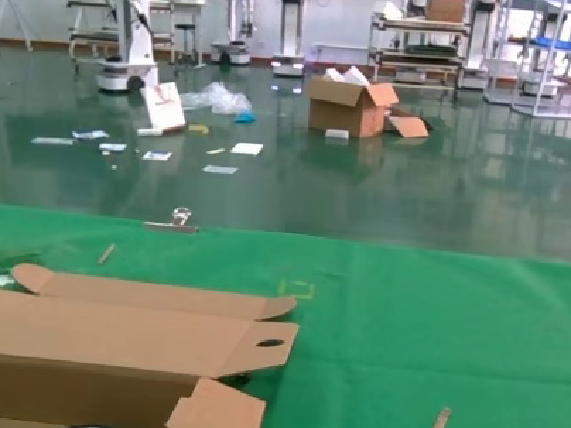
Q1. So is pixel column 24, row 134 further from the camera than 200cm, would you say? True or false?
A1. True.

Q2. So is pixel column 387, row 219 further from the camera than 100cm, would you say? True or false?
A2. True.

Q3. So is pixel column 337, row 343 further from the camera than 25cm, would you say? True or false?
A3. True.

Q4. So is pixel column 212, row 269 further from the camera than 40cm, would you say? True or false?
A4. True.

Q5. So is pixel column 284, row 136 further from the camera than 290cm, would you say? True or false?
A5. True.

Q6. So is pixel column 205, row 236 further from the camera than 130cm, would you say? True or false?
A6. False.

